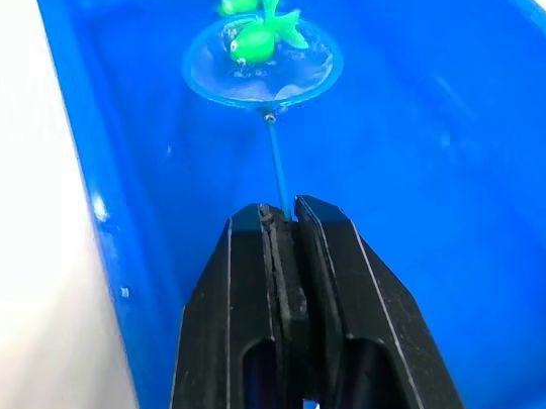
1. Guess how far the spot at (441, 131) is from the lens.
(A) 4 inches (B) 18 inches (C) 9 inches
(C)
2. What's the camera depth reading for the spot at (506, 5)?
(A) 7 inches (B) 4 inches (C) 14 inches
(A)
3. Say whether the spot at (86, 145) is located less than 9 inches from the camera that shot this.
(A) No (B) Yes
(B)
4. What depth does the camera see the spot at (92, 184) at?
(A) 5 inches (B) 2 inches (C) 1 inch (D) 10 inches
(A)
5. Estimate the distance that separates the spot at (92, 184) and the spot at (4, 249).
(A) 4 inches (B) 9 inches
(A)
